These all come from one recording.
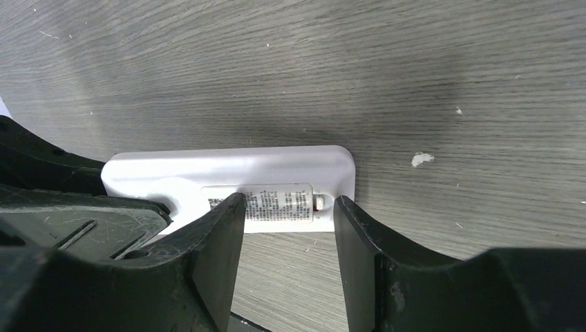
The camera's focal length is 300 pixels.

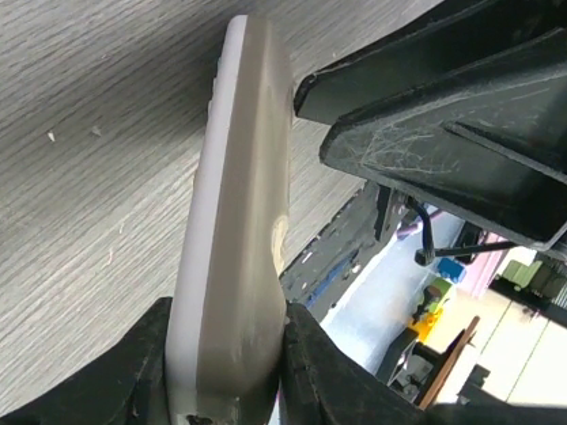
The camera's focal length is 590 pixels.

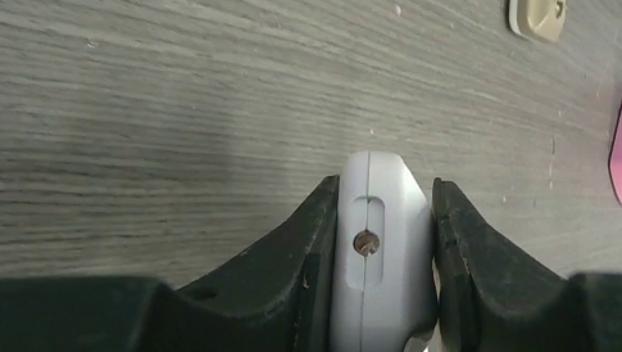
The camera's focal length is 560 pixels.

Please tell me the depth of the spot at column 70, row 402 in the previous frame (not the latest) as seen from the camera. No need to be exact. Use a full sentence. From the lens, the spot at column 70, row 402 in the previous frame (not the latest) is about 75mm away.
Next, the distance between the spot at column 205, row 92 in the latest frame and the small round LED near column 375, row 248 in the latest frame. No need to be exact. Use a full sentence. The spot at column 205, row 92 in the latest frame and the small round LED near column 375, row 248 in the latest frame are 77mm apart.
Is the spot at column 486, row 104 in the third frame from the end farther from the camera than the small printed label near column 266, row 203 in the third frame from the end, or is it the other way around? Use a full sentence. Of the spot at column 486, row 104 in the third frame from the end and the small printed label near column 266, row 203 in the third frame from the end, the camera is farther from the small printed label near column 266, row 203 in the third frame from the end.
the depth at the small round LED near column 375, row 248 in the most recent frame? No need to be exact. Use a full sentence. Looking through the camera, the small round LED near column 375, row 248 in the most recent frame is about 111mm away.
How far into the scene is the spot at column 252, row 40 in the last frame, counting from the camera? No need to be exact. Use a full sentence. The scene depth at the spot at column 252, row 40 in the last frame is 173mm.
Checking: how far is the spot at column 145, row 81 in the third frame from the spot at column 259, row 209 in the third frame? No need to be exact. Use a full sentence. The real-world distance between the spot at column 145, row 81 in the third frame and the spot at column 259, row 209 in the third frame is approximately 55mm.
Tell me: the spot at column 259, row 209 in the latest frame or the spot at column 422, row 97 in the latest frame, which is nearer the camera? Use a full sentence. Of the spot at column 259, row 209 in the latest frame and the spot at column 422, row 97 in the latest frame, the shallower in depth is the spot at column 259, row 209 in the latest frame.
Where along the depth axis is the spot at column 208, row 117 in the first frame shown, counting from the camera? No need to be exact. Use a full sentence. The spot at column 208, row 117 in the first frame shown sits 208mm from the camera.
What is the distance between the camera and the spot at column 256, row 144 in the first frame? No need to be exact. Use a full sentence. The z-distance from the camera to the spot at column 256, row 144 in the first frame is 194mm.
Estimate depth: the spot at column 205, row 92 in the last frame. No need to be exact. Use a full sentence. The z-distance from the camera to the spot at column 205, row 92 in the last frame is 163mm.
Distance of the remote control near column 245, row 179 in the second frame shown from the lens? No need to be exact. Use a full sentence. The image puts the remote control near column 245, row 179 in the second frame shown at a depth of 130mm.
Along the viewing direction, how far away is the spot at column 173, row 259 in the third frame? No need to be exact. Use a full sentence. The estimated depth of the spot at column 173, row 259 in the third frame from the camera is 163mm.
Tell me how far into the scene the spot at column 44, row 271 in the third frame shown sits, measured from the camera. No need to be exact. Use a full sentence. The scene depth at the spot at column 44, row 271 in the third frame shown is 139mm.
